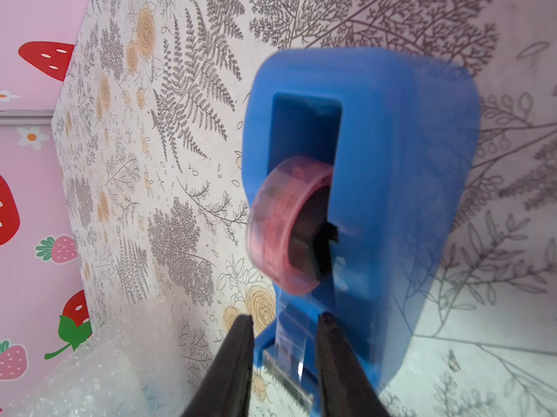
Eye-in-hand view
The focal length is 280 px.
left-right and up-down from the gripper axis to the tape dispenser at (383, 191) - 2 centimeters to the right, 6 centimeters up
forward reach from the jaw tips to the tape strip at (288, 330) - 1 centimeter
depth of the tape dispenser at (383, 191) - 6 centimeters
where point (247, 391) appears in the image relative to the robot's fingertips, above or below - Below
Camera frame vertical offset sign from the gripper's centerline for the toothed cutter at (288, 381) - Down
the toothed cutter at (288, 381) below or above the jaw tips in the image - Below
